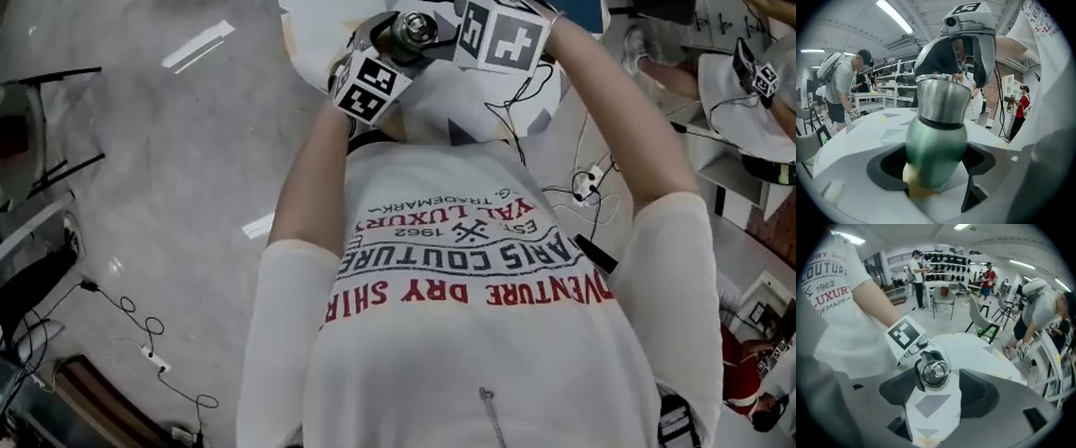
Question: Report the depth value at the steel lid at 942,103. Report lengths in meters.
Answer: ~0.05m

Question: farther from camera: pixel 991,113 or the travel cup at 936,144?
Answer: pixel 991,113

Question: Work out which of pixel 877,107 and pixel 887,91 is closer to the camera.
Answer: pixel 877,107

